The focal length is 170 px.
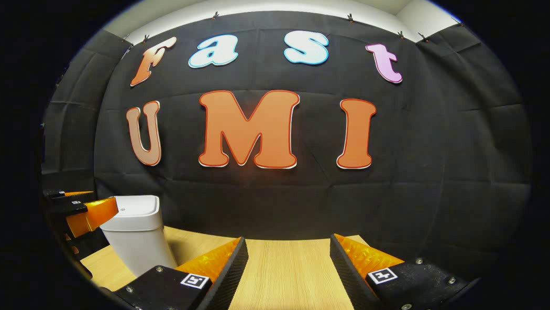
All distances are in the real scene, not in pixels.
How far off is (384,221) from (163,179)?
3.921ft

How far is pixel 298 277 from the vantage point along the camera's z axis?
464 millimetres

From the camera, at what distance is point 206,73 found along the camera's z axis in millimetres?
632

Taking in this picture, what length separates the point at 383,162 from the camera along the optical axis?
2.339 feet

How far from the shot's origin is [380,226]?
0.752m

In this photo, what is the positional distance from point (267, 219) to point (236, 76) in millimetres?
729

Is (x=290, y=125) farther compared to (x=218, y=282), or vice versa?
(x=290, y=125)

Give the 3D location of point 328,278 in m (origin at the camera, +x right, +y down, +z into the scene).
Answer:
(0.186, 0.498, 0.433)

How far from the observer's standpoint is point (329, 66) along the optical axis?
653 mm

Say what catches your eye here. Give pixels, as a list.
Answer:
- bin (136, 232)

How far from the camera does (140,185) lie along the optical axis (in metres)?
0.673

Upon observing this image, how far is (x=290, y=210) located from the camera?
719 millimetres

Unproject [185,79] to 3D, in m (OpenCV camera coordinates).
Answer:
(-0.414, -0.398, 0.630)

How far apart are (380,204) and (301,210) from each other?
438 millimetres

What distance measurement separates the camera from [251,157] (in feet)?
2.247

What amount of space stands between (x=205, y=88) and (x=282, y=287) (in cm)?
92.3

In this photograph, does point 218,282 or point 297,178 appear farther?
point 297,178
